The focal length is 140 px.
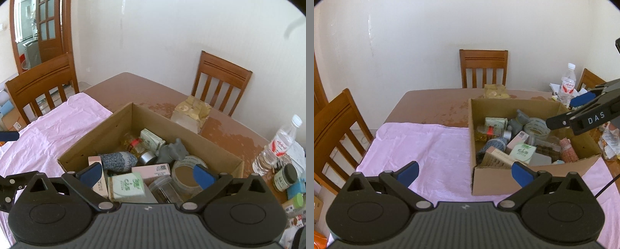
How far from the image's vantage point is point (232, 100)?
2.921 feet

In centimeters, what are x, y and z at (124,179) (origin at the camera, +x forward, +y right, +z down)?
(24.4, -4.4, 8.7)

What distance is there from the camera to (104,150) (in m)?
0.32

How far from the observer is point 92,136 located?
263mm

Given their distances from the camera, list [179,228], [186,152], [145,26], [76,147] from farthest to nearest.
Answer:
[145,26] > [186,152] > [76,147] > [179,228]

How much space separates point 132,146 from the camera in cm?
32.2

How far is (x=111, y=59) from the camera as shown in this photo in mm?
1361

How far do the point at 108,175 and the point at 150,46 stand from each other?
3.674ft

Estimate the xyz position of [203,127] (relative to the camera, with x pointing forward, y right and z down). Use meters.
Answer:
(0.460, 0.187, -0.014)

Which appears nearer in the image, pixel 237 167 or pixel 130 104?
pixel 237 167

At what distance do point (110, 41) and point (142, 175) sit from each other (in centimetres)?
143.7

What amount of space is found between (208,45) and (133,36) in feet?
2.18

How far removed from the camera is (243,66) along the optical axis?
739 mm

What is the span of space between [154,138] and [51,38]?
2270 millimetres

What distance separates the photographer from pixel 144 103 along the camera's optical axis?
519 millimetres

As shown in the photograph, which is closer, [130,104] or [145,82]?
[130,104]

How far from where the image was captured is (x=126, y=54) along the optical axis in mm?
1221

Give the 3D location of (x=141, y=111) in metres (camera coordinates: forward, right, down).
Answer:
(0.328, -0.018, -0.047)

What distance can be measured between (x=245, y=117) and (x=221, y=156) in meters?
0.91

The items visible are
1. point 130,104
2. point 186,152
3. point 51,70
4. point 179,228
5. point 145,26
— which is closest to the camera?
point 179,228

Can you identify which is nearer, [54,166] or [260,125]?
[54,166]

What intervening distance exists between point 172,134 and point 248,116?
93.7 cm

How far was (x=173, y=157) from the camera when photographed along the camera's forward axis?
288 millimetres
